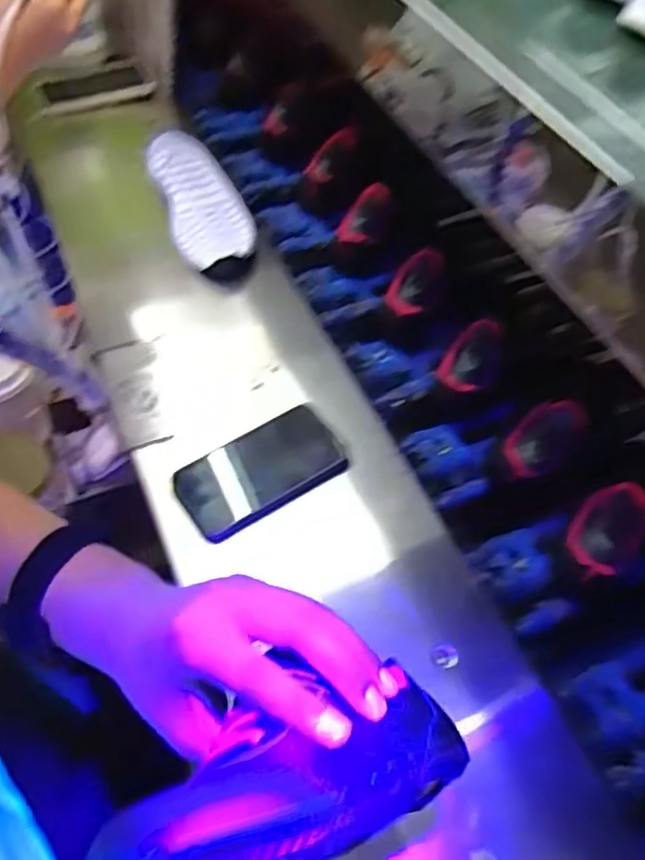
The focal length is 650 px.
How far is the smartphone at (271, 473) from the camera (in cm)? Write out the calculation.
Edges: (186, 512), (331, 429)
Actual size across the line of sight ≈ 16.0 cm
Size in pixels = √((331 − 186)² + (512 − 429)²) = 167 px
Depth = focal length × actual size / size in pixels = 650 × 16.0 / 167 = 62.3 cm
